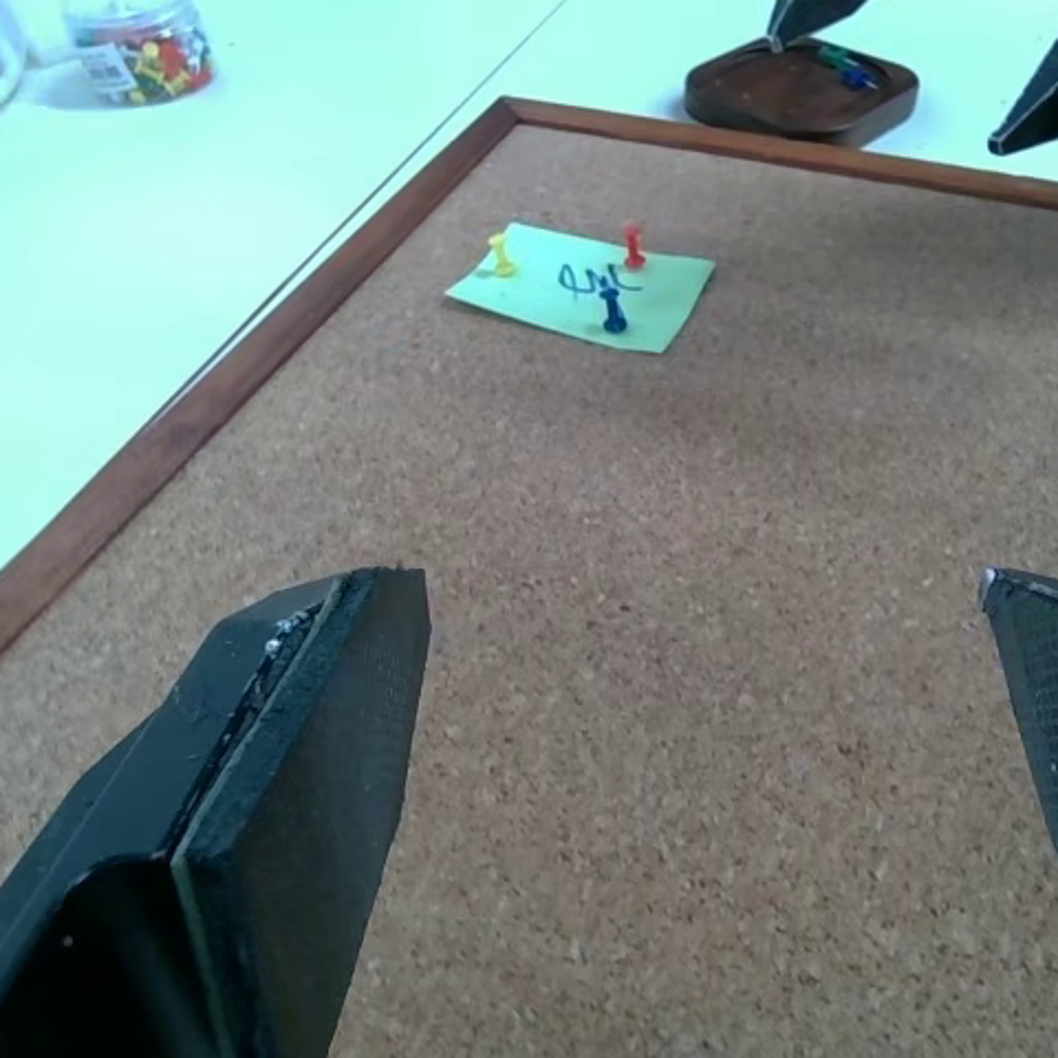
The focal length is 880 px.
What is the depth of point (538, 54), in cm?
44.0
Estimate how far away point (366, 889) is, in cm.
8.0
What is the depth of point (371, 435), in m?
0.25
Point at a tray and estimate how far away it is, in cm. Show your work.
Location: (803, 84)
Edge pixels: (691, 73), (914, 103)
Apparent size = √((914 − 691)² + (103 − 73)²) = 225 px
Real size ≈ 10.2 cm
Distance = focal length × real size / apparent size = 880 × 10.2 / 225 = 39.9 cm
